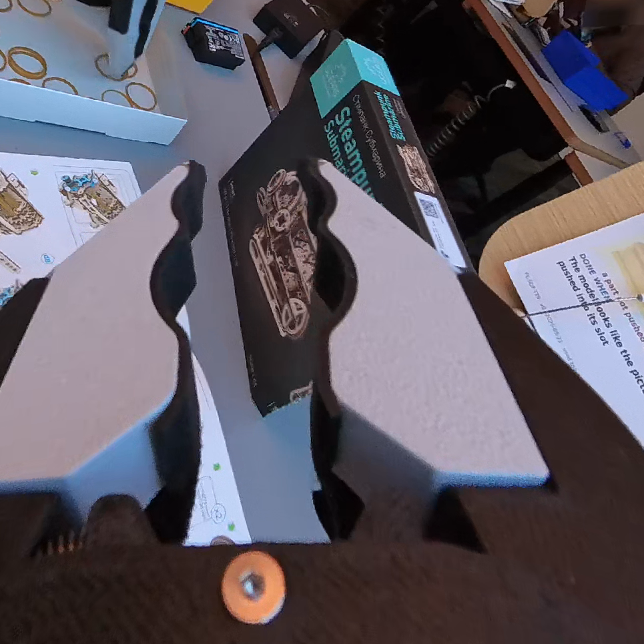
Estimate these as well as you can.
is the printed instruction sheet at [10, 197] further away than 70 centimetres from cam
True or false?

false

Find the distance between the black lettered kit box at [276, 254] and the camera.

37 centimetres, roughly.

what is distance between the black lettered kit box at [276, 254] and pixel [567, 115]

Somewhere around 157 centimetres.

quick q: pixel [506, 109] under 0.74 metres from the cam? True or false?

false

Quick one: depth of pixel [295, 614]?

It's 6 centimetres away.

